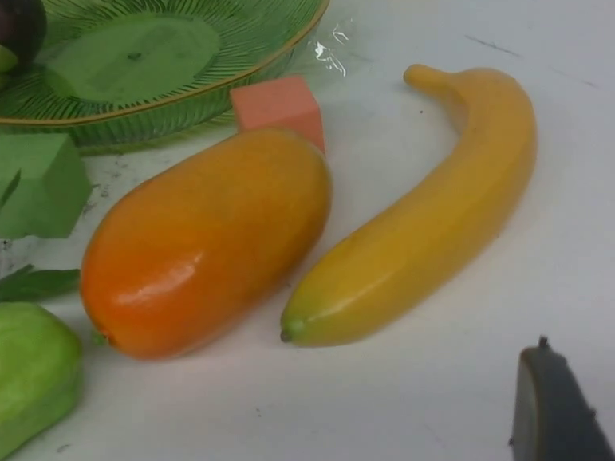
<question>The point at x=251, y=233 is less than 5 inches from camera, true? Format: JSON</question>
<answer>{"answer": false}</answer>
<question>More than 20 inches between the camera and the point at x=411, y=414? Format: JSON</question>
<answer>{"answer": false}</answer>
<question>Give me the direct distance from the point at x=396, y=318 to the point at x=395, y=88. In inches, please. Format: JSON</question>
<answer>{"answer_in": 6.6}</answer>
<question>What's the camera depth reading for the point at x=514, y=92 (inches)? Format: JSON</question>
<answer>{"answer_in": 13.1}</answer>
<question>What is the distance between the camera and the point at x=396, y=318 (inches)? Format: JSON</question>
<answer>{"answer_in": 10.7}</answer>
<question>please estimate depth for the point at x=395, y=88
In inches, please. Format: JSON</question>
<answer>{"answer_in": 15.5}</answer>
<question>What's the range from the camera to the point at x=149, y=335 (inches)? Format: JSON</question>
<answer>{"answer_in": 9.5}</answer>
